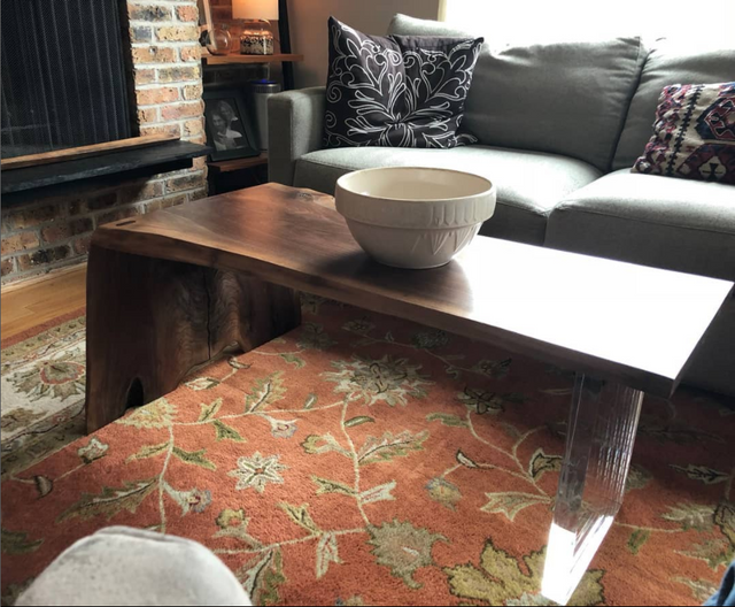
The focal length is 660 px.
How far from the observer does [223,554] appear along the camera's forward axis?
1.09 meters

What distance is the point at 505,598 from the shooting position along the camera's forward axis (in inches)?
40.3

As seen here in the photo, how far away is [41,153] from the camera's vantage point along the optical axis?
7.17 ft

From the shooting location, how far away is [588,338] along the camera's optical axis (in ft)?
3.01

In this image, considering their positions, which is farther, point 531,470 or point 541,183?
point 541,183

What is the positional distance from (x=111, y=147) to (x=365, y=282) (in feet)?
5.27

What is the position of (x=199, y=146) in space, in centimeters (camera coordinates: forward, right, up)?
(256, -65, 61)

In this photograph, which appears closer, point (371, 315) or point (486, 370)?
point (486, 370)

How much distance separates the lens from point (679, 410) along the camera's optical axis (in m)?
1.55

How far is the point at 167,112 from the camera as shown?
2600mm

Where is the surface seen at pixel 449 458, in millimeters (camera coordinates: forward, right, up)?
(1357, 169, -318)

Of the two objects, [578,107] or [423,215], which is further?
[578,107]

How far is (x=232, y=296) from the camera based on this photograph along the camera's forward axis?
172 centimetres

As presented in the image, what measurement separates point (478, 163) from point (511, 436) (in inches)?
37.9

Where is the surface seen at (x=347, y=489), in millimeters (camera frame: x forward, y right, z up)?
(1259, -38, -354)

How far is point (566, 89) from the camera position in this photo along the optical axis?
2283 millimetres

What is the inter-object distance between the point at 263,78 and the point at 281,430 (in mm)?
2432

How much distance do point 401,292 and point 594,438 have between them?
38 cm

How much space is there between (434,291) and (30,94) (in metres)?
1.78

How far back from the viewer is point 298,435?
1421mm

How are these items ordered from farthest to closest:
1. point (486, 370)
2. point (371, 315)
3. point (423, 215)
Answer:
1. point (371, 315)
2. point (486, 370)
3. point (423, 215)

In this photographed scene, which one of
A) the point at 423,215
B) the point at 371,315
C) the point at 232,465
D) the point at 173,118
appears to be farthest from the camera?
the point at 173,118

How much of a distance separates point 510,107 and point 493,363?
3.53 feet
